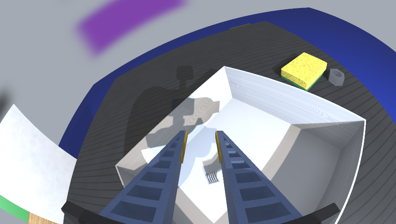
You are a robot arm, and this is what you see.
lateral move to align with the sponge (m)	right 0.222
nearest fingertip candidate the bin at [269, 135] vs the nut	bin
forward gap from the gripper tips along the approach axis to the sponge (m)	0.159
